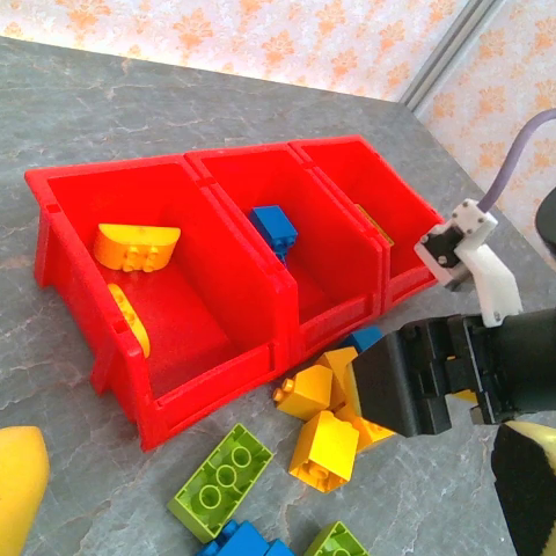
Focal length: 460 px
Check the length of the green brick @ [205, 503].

66 millimetres.

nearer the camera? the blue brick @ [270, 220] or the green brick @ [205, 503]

The green brick.

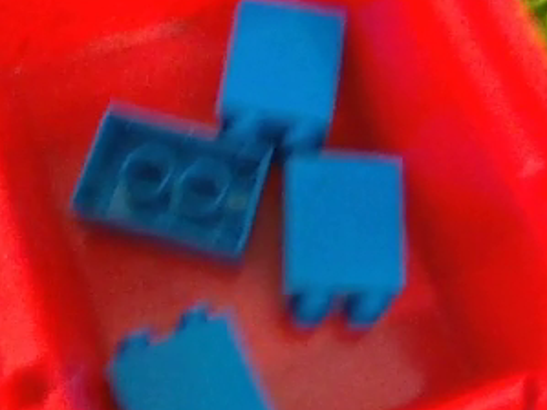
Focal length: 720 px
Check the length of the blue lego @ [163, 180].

49 millimetres.

